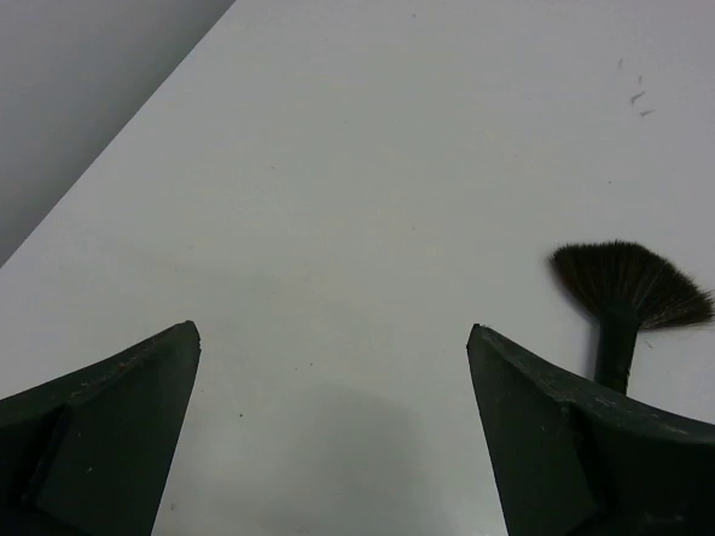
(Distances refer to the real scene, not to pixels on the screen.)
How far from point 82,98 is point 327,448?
40.0 cm

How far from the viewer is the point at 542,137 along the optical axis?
319mm

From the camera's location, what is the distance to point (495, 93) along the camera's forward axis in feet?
1.14

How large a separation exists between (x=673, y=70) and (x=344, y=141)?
0.25 meters

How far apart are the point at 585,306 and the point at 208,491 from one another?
0.667 ft

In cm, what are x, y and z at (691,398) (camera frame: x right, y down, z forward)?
(15.3, 6.0, 21.5)

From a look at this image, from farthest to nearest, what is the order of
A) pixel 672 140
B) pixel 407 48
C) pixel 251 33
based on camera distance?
1. pixel 251 33
2. pixel 407 48
3. pixel 672 140

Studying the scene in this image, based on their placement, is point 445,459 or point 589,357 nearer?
point 445,459

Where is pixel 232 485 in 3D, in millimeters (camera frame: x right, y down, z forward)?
(-55, 96, 205)

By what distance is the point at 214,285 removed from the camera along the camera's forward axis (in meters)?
0.27

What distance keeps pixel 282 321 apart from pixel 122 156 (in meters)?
0.19

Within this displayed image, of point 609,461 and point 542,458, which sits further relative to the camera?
point 542,458

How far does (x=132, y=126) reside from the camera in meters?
0.35

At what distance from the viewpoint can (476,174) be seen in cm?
30.3

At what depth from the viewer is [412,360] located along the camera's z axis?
0.23m

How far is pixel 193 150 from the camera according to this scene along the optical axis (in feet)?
1.09

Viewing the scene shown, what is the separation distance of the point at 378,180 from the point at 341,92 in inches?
3.87

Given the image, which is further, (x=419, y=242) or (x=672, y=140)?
(x=672, y=140)

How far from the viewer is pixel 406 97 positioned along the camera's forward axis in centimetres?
35.2

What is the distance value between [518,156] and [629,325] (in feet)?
0.43

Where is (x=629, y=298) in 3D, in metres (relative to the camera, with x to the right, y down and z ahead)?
(0.139, 0.016, 0.241)

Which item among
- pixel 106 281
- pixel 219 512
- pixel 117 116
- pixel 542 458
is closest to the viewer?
pixel 542 458

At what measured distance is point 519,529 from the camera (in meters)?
0.10
